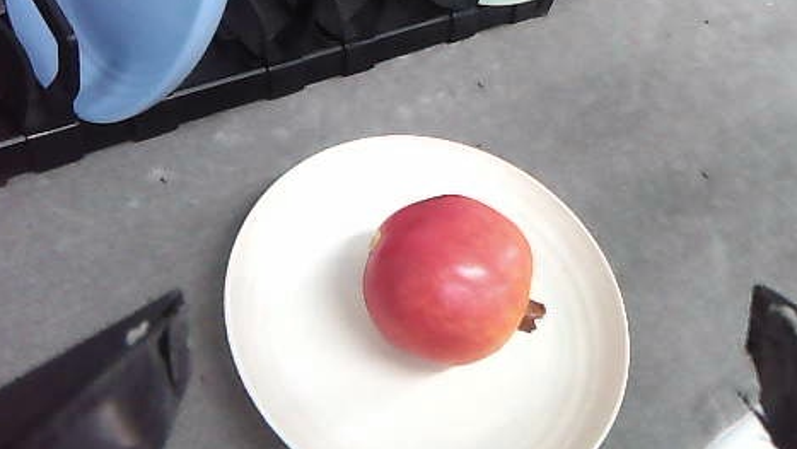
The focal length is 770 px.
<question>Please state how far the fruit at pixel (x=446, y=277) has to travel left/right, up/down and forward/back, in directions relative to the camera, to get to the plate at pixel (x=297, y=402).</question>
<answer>left 6.7 centimeters, then down 5.7 centimeters, then forward 0.6 centimeters</answer>
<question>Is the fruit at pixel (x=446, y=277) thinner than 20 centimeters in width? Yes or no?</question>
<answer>yes</answer>
